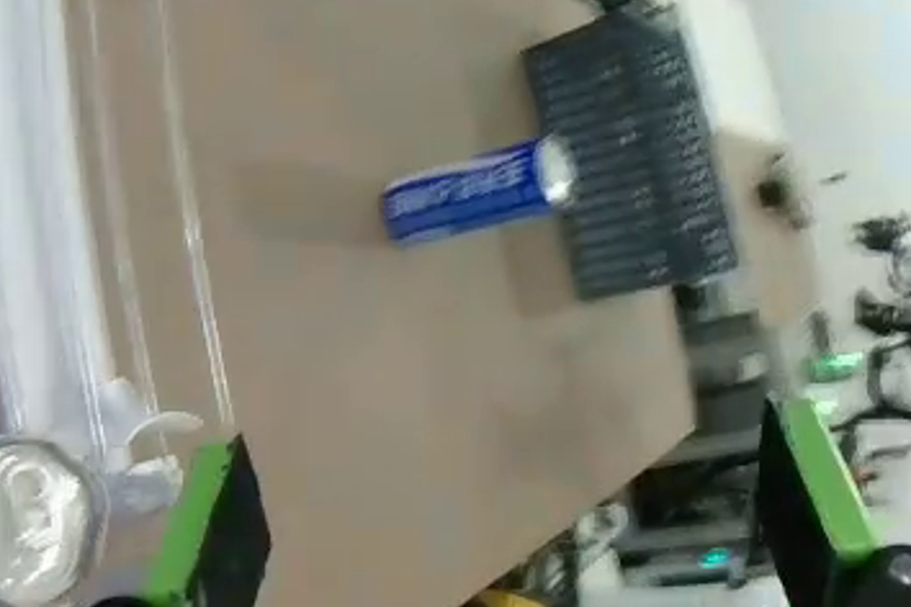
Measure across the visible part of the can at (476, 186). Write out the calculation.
Real size ≈ 5.0 cm
Endpoints: (470, 160), (487, 228)
Apparent size = √((487 - 470)² + (228 - 160)²) = 70 px
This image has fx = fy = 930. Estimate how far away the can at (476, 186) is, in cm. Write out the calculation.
Depth = focal length × real size / apparent size = 930 × 5.0 / 70 = 66.4 cm
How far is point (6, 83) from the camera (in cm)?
40.1
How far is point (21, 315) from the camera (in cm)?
37.7
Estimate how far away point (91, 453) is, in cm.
38.7
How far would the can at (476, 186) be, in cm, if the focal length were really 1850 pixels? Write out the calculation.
Depth = focal length × real size / apparent size = 1850 × 5.0 / 70 = 132.1 cm
